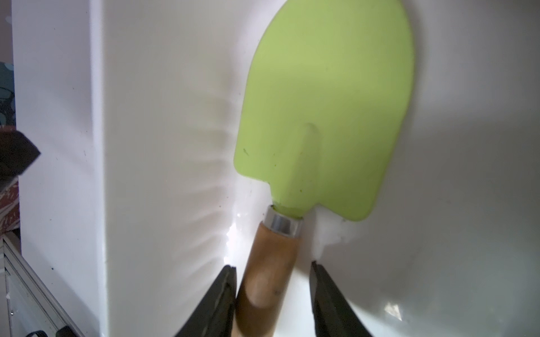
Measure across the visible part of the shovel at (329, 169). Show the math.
Real size: about 6.8 cm
Opposite edges: (234, 153), (382, 178)
Apparent size = sqrt((382 - 234)^2 + (178 - 153)^2) = 150 px
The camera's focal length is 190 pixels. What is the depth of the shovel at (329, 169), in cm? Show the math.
Depth = focal length * real size / apparent size = 190 * 6.8 / 150 = 8.6 cm
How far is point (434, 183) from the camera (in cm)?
7.7
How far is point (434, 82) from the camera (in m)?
0.072
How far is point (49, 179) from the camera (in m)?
0.223
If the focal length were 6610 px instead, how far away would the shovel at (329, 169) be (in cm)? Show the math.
Depth = focal length * real size / apparent size = 6610 * 6.8 / 150 = 299.7 cm
